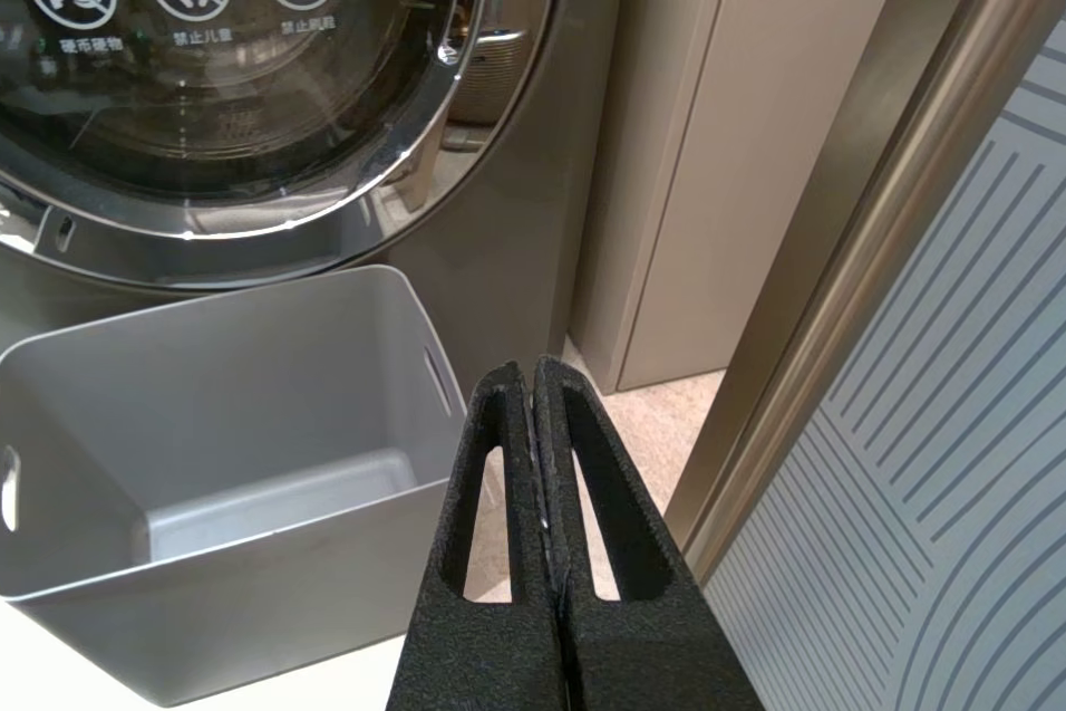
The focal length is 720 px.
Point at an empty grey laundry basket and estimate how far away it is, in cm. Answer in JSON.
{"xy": [222, 491], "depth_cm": 83.7}
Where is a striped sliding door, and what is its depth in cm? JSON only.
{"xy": [981, 502], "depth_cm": 31.2}
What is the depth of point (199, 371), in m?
0.698
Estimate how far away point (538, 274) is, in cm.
77.0
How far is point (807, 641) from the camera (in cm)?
47.7
